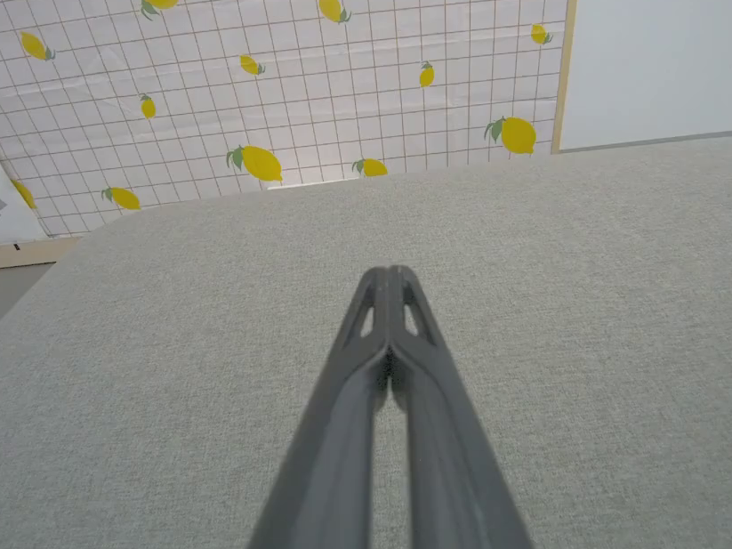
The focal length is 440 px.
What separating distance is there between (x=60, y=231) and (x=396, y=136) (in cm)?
86.0

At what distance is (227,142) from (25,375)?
2.447ft

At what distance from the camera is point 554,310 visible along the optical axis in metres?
0.273

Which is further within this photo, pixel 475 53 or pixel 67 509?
pixel 475 53

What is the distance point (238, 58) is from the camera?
2.769ft

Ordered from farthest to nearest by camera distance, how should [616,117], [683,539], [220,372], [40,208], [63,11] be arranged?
[616,117] → [40,208] → [63,11] → [220,372] → [683,539]

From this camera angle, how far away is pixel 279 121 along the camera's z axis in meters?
0.925

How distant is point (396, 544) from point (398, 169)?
0.890m

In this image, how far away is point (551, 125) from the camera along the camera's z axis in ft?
3.124

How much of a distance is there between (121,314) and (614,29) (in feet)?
3.985

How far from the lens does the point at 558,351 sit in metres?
0.250

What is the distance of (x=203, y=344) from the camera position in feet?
0.957

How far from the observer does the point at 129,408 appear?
26.0cm

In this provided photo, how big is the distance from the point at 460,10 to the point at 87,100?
0.785 metres

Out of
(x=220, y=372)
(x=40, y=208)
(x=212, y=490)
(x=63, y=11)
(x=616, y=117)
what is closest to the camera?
(x=212, y=490)

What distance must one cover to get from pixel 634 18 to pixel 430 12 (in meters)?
0.566

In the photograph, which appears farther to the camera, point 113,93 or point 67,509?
point 113,93

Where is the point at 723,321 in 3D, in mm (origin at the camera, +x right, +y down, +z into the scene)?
(214, 28, 252)

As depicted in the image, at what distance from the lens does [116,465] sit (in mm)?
233

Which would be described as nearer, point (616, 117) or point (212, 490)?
point (212, 490)

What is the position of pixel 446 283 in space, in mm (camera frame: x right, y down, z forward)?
(57, 6, 305)

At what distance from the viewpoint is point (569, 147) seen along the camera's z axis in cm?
117.9

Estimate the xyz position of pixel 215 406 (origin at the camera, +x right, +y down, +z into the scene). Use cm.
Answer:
(-8.6, 7.5, 25.3)
